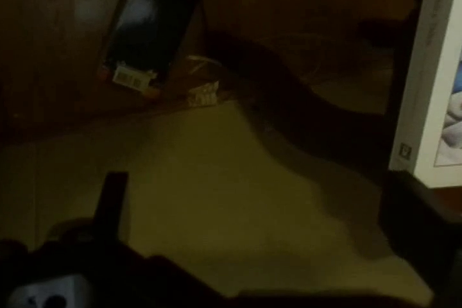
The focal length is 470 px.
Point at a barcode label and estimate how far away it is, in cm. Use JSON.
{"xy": [128, 77], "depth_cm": 77.0}
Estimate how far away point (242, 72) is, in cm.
64.8
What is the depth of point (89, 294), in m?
0.111
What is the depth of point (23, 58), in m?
0.733
